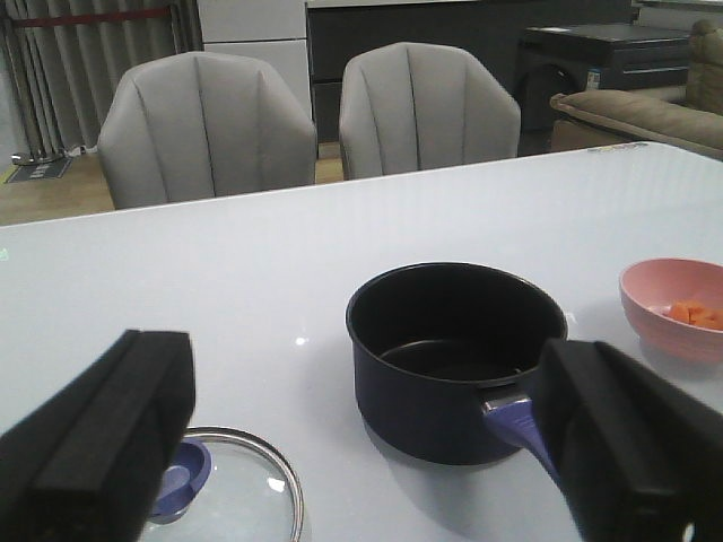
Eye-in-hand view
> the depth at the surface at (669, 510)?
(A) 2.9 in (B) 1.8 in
A
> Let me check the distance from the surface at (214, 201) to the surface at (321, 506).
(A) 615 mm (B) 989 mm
A
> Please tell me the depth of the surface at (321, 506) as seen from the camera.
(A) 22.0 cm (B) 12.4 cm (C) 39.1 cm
C
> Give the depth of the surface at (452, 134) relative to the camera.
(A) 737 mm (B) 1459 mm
B
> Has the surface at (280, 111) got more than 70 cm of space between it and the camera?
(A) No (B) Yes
B
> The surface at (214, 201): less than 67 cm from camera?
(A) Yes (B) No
B
